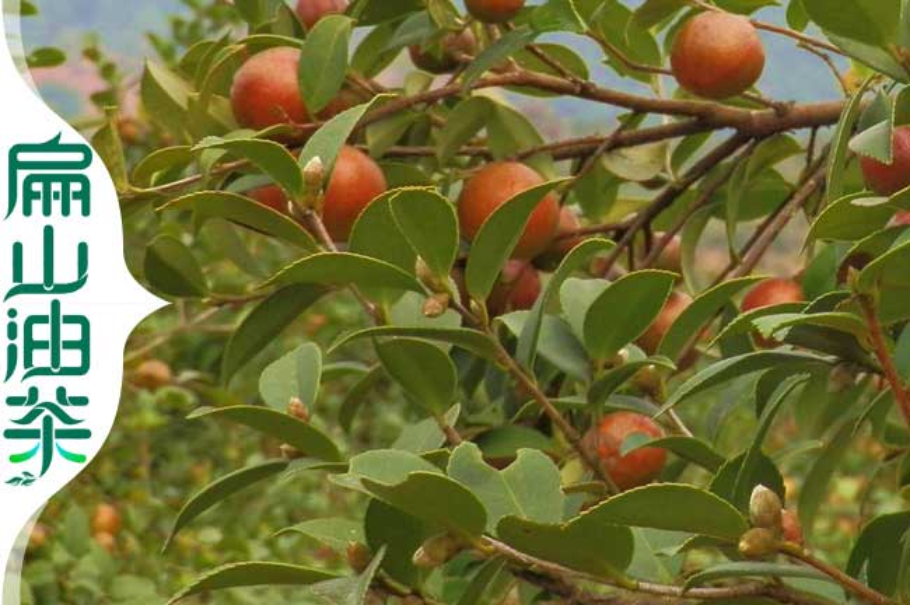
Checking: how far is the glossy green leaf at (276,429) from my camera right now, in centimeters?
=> 84.3cm
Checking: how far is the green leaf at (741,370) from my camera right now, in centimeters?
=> 81.2cm
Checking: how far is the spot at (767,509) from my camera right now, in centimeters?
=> 75.0cm
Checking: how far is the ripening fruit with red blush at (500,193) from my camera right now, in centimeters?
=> 98.3cm
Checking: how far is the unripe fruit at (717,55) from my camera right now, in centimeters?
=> 101.4cm
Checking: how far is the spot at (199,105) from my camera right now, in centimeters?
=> 99.9cm
